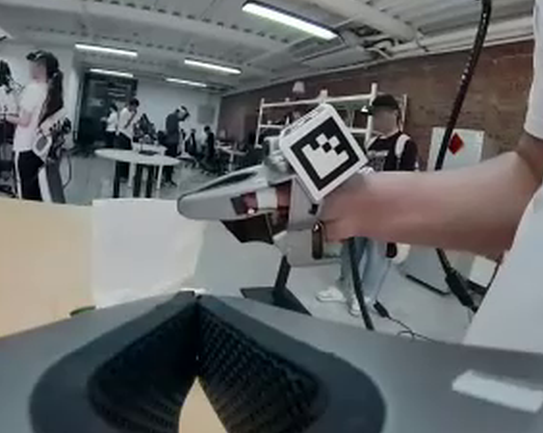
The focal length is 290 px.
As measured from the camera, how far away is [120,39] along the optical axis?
3.89 m

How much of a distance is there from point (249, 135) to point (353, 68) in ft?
7.06

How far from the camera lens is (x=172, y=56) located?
4257mm

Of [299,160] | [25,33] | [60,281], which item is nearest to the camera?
[299,160]

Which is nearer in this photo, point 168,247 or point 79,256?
point 168,247

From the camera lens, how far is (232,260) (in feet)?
8.91

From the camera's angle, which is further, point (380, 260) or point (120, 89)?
point (120, 89)

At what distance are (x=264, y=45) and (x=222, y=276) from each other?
3.81 metres

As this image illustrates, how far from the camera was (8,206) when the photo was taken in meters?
0.81

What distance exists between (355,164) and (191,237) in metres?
0.18

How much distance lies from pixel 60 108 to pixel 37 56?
460 mm

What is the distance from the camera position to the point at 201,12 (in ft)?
11.27

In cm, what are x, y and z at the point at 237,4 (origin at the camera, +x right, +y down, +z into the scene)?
(-31.2, -275.2, 316.8)

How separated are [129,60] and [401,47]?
14.084 feet

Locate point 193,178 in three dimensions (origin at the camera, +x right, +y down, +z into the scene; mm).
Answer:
(-1504, -733, 5497)

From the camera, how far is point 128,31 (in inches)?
148.69

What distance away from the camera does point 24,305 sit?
0.45 metres

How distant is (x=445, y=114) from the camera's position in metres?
3.19

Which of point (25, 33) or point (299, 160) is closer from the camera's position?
point (299, 160)

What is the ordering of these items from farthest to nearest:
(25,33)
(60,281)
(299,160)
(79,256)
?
1. (25,33)
2. (79,256)
3. (60,281)
4. (299,160)

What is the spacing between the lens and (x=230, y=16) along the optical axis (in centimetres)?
353.9

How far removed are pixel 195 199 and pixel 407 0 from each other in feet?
12.01

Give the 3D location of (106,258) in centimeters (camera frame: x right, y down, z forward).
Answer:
(-16.3, 4.9, 26.7)
